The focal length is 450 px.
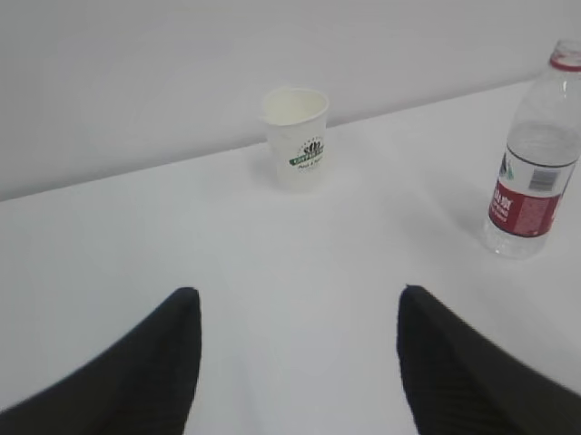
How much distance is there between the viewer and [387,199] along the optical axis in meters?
0.578

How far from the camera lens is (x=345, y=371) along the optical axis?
40.3 centimetres

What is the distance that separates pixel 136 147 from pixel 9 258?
226 mm

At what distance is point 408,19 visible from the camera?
2.174 feet

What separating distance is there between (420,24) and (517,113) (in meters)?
0.314

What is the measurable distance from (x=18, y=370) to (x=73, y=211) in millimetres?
236

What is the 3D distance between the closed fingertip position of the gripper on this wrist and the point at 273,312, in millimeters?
348

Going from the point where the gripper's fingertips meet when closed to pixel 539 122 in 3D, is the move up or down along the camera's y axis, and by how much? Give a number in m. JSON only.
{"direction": "up", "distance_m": 0.103}

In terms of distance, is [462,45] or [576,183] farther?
[462,45]

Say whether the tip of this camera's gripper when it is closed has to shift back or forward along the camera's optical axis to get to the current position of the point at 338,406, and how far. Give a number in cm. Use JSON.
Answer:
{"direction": "forward", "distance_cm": 25.9}

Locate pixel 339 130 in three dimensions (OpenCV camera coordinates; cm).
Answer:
(7.9, -11.7, 71.6)

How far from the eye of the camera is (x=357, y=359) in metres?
0.411

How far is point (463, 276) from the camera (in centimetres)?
47.4

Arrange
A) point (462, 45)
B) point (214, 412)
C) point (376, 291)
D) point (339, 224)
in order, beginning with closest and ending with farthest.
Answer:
point (214, 412)
point (376, 291)
point (339, 224)
point (462, 45)

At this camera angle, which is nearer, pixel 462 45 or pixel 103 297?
pixel 103 297

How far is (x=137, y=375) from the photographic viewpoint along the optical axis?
7.8cm

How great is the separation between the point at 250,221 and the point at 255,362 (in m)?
0.197

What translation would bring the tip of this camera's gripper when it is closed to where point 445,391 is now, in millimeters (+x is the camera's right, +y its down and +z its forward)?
(28, 6, -31)

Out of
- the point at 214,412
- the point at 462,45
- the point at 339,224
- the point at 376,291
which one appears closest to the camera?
the point at 214,412

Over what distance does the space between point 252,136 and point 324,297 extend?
34.3 cm

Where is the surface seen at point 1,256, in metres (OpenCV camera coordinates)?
(-0.356, 0.065, 0.555)

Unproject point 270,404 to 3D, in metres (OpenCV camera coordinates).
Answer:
(-0.017, 0.173, 0.386)

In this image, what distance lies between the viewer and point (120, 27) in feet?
1.825

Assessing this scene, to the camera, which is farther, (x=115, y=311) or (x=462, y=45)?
(x=462, y=45)

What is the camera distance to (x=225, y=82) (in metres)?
0.646

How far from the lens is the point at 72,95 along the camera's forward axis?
0.597 m

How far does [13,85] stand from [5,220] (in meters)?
0.180
